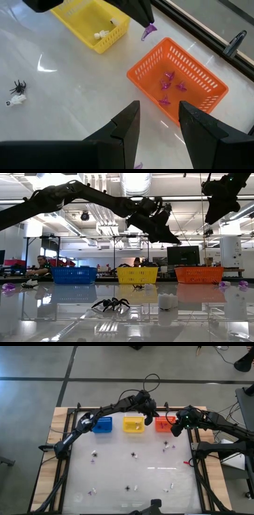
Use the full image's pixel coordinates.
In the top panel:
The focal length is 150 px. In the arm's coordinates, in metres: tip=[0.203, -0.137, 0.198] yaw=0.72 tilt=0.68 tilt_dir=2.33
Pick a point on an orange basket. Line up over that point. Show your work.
Orange basket: at (187, 84)
Going straight down, the gripper lands at: (157, 126)
Gap right in the picture: about 0.066 m
Gap up in the picture: about 0.086 m
Picture right, in the arm's axes = (cos(yaw), sin(yaw)) = (cos(0.72), sin(0.72)) = (0.752, 0.659)
Picture up, in the arm's axes = (-sin(yaw), cos(yaw)) = (-0.659, 0.752)
Move = gap right * picture right + gap up * picture up = 0.066 * (0.752, 0.659) + 0.086 * (-0.659, 0.752) = (-0.007, 0.108) m
Goal = tip + move = (0.203, -0.137) + (-0.007, 0.108) = (0.196, -0.029) m
Distance to move = sqrt((-0.007)^2 + 0.108^2) = 0.108 m
Already lined up (within 0.02 m)? 0.108 >= 0.02, so no
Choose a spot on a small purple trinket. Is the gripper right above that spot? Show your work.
Small purple trinket: at (149, 32)
Going straight down, the gripper lands at: (157, 126)
Gap right in the picture: about -0.012 m
Gap up in the picture: about 0.106 m
Picture right, in the arm's axes = (cos(yaw), sin(yaw)) = (cos(0.72), sin(0.72)) = (0.752, 0.659)
Picture up, in the arm's axes = (-sin(yaw), cos(yaw)) = (-0.659, 0.752)
Move = gap right * picture right + gap up * picture up = -0.012 * (0.752, 0.659) + 0.106 * (-0.659, 0.752) = (-0.079, 0.072) m
Goal = tip + move = (0.203, -0.137) + (-0.079, 0.072) = (0.124, -0.065) m
Distance to move = sqrt((-0.079)^2 + 0.072^2) = 0.107 m
Lined up (within 0.02 m)? 0.107 >= 0.02, so no
